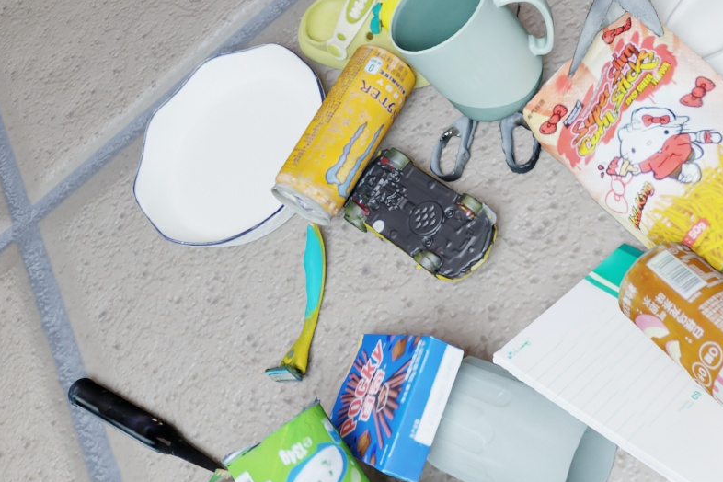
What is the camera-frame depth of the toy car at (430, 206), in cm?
66.7
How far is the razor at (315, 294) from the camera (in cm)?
69.0
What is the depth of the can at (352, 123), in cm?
68.9
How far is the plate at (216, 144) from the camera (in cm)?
77.9
